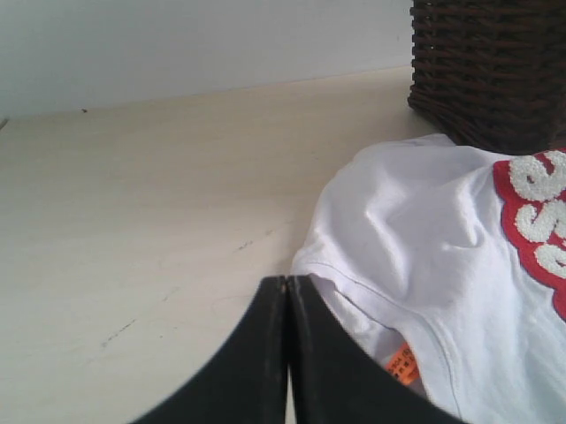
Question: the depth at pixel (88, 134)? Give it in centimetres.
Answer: 59.2 cm

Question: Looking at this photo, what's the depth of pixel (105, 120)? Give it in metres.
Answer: 0.623 m

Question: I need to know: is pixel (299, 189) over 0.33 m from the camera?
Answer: Yes

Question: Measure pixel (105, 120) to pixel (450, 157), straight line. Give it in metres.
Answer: 0.475 m

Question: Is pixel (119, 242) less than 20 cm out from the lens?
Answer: No

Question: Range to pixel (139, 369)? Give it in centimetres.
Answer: 29.2 cm

